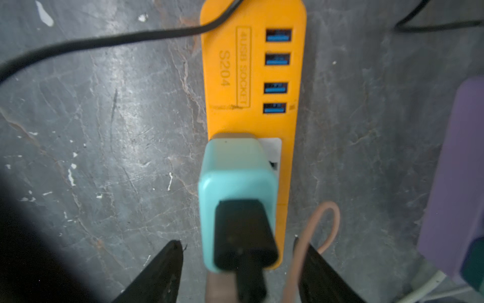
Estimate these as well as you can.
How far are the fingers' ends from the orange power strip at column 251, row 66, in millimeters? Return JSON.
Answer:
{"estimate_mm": 90}
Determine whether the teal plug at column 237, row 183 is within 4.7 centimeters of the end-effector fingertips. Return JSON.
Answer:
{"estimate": false}
